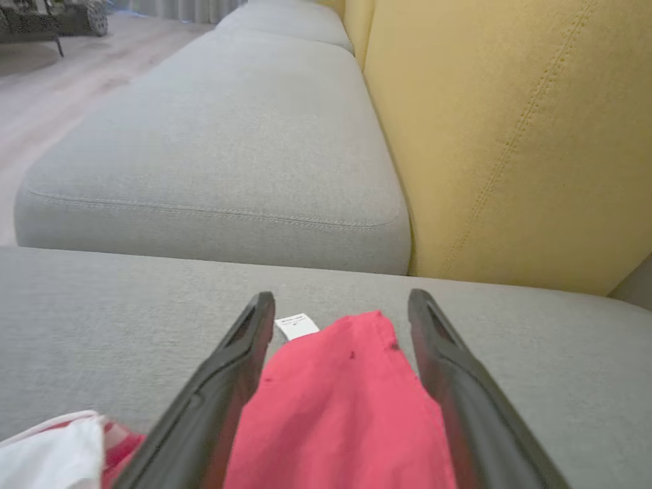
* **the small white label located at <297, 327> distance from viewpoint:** 25 centimeters
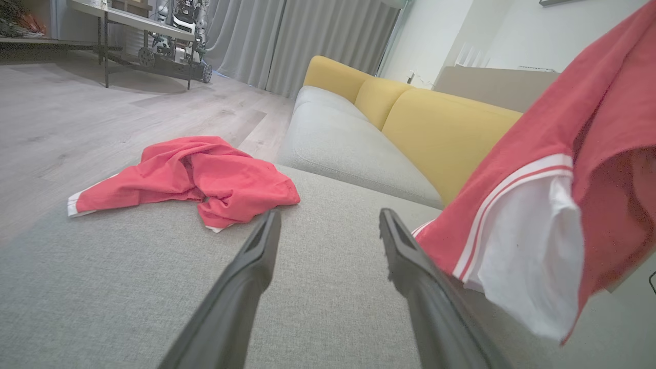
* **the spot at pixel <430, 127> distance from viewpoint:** 109 centimeters
